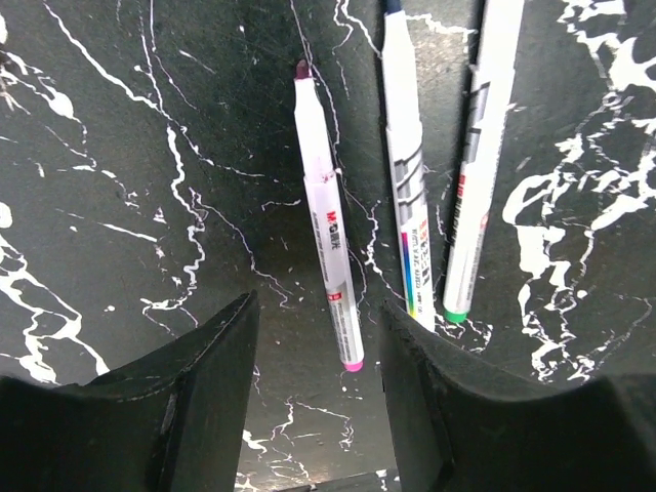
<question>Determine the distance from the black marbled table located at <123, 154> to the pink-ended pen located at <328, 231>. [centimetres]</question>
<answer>6.6 cm.</answer>
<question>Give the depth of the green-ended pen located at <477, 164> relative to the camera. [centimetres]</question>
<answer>12.0 cm.</answer>
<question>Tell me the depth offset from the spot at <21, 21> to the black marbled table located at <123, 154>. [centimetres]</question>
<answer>2.3 cm.</answer>
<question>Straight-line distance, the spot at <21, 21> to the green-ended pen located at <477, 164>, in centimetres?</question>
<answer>12.5 cm.</answer>
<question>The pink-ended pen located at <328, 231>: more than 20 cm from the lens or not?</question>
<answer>Nope.</answer>
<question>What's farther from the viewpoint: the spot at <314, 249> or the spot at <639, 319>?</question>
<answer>The spot at <639, 319>.</answer>
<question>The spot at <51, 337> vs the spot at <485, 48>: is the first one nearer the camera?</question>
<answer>Nope.</answer>
